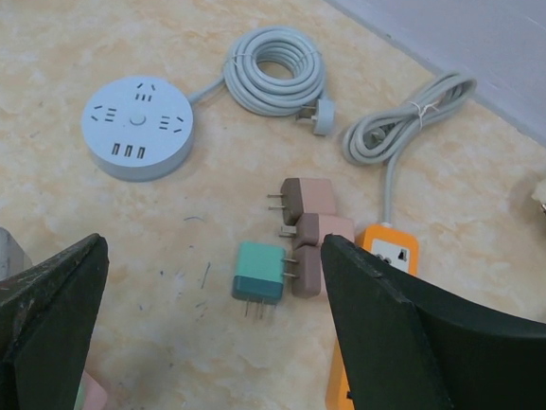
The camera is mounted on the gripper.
Is it untrue that the teal plug is not right of the orange power strip?
no
If the teal plug were spun around to face directly away from the orange power strip, which side of the picture would it be facing, right or left?
left
